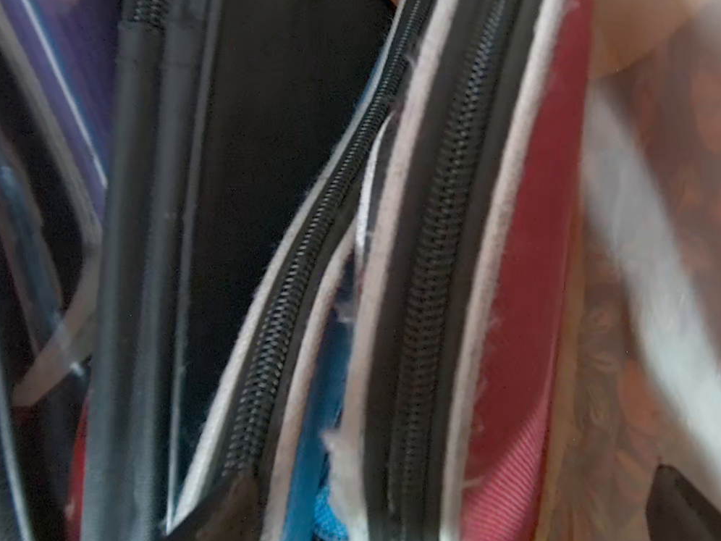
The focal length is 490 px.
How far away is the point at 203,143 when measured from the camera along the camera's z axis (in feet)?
0.36

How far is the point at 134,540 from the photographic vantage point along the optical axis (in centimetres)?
12.4

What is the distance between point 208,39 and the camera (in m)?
0.11

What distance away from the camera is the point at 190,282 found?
11.6 centimetres

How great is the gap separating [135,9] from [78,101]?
0.090 feet

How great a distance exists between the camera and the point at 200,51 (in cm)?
11.0

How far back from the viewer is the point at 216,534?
88 millimetres

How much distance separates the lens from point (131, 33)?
109 mm

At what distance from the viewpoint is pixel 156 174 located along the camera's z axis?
0.11 metres

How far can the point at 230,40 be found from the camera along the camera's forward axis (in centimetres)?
11.1

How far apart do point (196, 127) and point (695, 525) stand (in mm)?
117

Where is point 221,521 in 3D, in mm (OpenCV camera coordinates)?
(-22, 38, 90)

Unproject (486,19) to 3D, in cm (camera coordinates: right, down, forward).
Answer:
(2.4, -4.4, 8.4)

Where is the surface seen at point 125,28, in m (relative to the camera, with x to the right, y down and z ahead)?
(-0.048, -0.048, 0.108)

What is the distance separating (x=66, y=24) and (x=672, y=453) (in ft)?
0.57
